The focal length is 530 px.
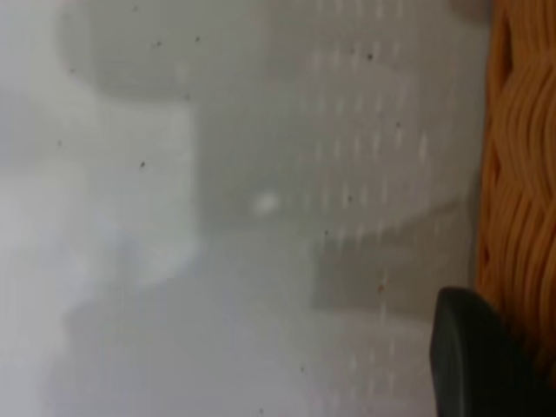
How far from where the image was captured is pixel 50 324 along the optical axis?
159 mm

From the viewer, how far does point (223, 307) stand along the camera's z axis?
0.16 metres

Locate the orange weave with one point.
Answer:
(521,174)

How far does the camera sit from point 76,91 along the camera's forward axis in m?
0.15

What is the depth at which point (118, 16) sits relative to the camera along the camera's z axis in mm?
144

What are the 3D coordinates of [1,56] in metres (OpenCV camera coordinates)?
(-0.075, -0.042, 0.143)

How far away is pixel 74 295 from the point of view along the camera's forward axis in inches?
6.22

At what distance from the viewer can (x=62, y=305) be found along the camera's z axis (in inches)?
6.22

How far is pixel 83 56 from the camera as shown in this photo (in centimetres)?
14.5

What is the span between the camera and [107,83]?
14.7 centimetres
